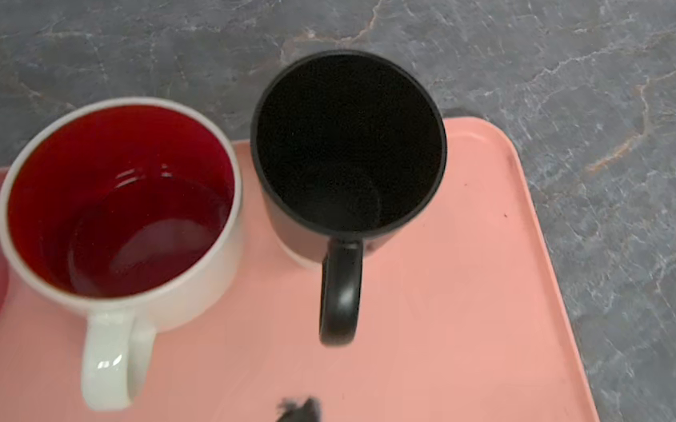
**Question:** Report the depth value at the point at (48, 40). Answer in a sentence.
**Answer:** I'd estimate 14.4 inches.

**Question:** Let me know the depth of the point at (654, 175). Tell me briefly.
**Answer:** Approximately 15.3 inches.

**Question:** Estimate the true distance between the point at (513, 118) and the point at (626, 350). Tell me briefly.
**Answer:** Around 6.9 inches, point to point.

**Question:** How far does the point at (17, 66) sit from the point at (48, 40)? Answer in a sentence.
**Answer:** It's about 0.8 inches.

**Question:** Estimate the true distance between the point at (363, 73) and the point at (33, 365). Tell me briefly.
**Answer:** Approximately 7.8 inches.

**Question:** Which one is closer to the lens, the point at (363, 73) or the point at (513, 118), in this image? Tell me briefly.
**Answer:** Going with the point at (363, 73).

